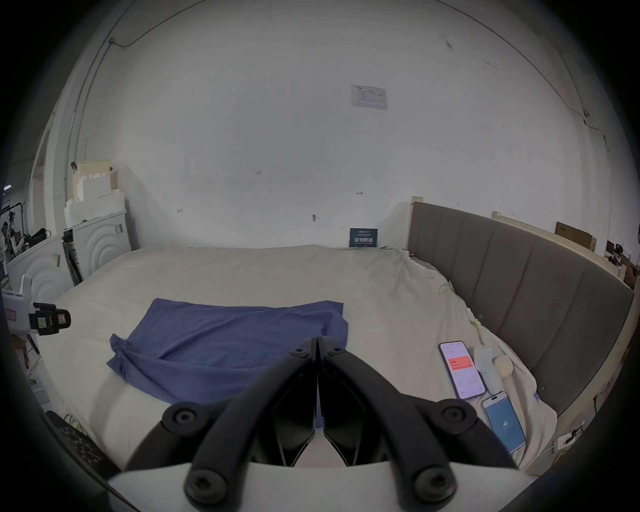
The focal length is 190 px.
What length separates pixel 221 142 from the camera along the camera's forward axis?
0.957 metres

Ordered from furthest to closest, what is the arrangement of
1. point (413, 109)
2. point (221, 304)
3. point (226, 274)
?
1. point (413, 109)
2. point (226, 274)
3. point (221, 304)

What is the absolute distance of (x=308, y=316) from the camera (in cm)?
47.7

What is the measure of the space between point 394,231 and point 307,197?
23.17 inches

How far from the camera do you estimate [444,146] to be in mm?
937

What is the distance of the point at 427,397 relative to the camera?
26.2 centimetres

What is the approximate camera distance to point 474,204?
1060 millimetres

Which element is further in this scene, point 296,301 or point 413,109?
point 413,109

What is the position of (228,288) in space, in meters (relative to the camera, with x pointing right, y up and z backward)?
(-0.337, -0.118, -0.637)

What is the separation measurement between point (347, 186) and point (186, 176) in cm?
109.4

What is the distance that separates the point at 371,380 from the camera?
6.1 centimetres

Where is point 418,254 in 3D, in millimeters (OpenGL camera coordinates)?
(512, 11, -905)

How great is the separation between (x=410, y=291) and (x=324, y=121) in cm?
100.7

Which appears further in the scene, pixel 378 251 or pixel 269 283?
pixel 378 251

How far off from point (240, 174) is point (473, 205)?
162.1 cm

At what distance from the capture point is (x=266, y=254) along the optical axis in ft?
3.328

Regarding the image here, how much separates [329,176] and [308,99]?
0.511m

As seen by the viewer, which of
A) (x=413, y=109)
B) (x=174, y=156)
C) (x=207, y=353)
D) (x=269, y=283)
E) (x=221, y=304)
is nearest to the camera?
(x=207, y=353)

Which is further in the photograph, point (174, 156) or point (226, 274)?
point (174, 156)

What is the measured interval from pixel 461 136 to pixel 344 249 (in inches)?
46.13

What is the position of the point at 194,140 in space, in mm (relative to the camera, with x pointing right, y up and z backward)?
(-847, 784, -936)

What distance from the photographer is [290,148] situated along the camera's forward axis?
0.987 meters

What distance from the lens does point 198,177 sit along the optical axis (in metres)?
1.029
